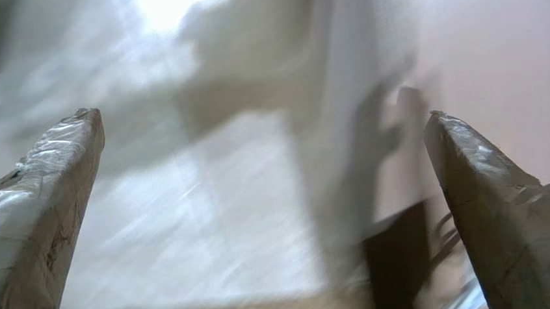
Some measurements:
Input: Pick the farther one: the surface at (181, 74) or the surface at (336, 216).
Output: surface at (336, 216)
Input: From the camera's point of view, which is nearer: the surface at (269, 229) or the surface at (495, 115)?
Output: surface at (495, 115)
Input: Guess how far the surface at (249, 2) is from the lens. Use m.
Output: 0.426
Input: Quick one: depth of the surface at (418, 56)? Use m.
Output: 0.449
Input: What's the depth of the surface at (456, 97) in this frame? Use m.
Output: 0.471
